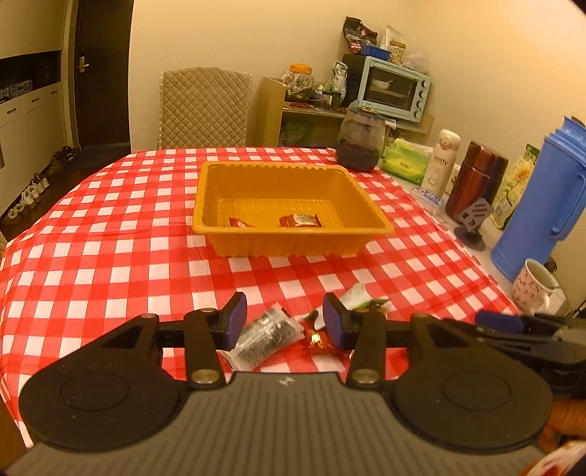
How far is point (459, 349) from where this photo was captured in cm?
6.2

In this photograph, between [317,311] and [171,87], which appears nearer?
[317,311]

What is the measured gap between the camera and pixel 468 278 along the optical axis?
1.308 ft

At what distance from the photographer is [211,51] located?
45.32 inches

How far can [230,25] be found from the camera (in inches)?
42.99

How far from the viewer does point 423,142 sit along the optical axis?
1.40 m

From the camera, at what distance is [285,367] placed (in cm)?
24.7

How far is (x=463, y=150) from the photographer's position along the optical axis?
43.71 inches

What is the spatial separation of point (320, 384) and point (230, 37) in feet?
4.99

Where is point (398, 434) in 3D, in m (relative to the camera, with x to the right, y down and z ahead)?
(0.022, 0.040, 0.039)

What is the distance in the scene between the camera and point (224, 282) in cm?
33.1

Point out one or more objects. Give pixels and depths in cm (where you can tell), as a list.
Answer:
- dark clear-wrapped packet [267, 337]
- orange plastic tray [293, 172]: 49.7 cm
- orange wrapper [318, 338]: 26.2 cm
- quilted chair [205, 106]: 112.2 cm

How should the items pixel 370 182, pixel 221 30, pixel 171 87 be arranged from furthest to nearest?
pixel 221 30 → pixel 171 87 → pixel 370 182

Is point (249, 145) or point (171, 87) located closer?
point (171, 87)

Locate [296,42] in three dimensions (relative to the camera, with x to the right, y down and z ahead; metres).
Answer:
(0.057, -1.027, 1.231)

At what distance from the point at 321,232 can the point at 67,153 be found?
3.07 m

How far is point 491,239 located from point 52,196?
274.8cm

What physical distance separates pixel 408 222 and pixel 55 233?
0.66 metres
